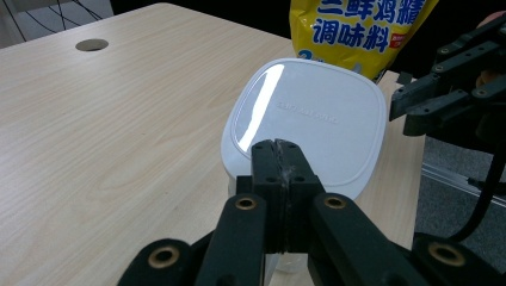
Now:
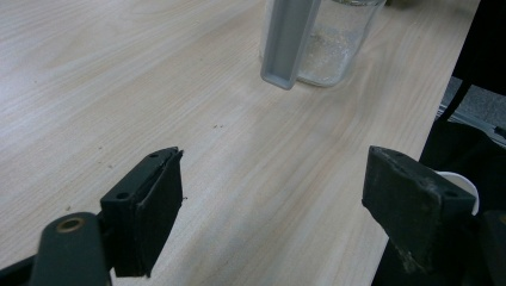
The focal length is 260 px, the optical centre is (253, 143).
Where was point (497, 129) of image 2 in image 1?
[469, 180]
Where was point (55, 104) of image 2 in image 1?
out of view
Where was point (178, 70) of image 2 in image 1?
hidden
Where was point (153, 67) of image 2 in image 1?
[119, 267]
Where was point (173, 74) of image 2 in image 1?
hidden
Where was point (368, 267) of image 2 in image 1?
out of view
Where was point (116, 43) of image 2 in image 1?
[81, 237]
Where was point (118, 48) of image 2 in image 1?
[83, 244]
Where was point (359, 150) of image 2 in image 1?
out of view
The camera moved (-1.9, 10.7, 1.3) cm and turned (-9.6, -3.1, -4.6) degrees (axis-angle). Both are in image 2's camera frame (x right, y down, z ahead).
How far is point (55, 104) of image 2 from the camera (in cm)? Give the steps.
In image 1: out of view, so can't triangulate
Depth by eye ≈ 16.3 cm
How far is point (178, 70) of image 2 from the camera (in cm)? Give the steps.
In image 1: hidden, so can't triangulate
Depth by eye ≈ 19.2 cm
